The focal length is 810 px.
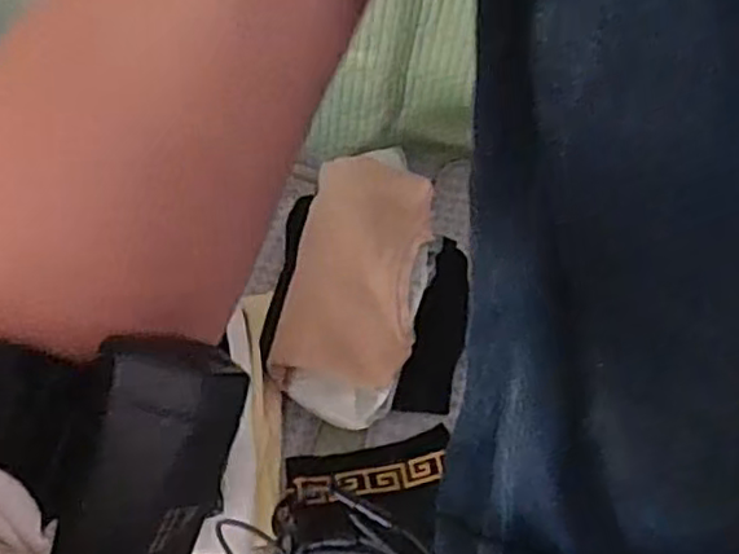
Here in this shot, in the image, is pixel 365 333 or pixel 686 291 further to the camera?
pixel 365 333

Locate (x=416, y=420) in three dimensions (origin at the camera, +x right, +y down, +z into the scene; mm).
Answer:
(58, 177, 1004)

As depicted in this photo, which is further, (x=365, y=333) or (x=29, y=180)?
(x=365, y=333)

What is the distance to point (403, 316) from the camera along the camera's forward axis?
980 mm

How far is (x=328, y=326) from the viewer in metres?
0.975

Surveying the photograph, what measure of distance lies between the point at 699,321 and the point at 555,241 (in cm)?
9.3

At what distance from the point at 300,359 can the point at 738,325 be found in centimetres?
66.6

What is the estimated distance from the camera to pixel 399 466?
3.230 ft

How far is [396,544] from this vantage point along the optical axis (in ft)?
1.763

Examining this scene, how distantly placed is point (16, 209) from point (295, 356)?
80.5 cm

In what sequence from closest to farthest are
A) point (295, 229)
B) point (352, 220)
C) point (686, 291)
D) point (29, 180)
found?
point (29, 180) < point (686, 291) < point (352, 220) < point (295, 229)

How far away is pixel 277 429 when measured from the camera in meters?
0.995

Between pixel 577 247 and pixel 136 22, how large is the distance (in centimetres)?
31.9

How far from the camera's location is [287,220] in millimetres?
1127

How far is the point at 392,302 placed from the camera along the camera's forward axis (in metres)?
0.981

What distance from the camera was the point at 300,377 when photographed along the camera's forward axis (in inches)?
38.91

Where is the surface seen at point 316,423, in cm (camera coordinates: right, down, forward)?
(-6.8, 18.8, 103.1)

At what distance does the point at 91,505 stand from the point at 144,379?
0.107 feet

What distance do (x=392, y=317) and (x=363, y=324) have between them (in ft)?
0.121

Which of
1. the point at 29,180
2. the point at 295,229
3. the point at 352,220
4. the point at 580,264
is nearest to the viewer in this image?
the point at 29,180

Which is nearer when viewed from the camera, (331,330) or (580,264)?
(580,264)

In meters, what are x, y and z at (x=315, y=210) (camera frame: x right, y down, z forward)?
(-0.067, -0.082, 0.999)

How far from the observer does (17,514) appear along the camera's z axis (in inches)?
7.11
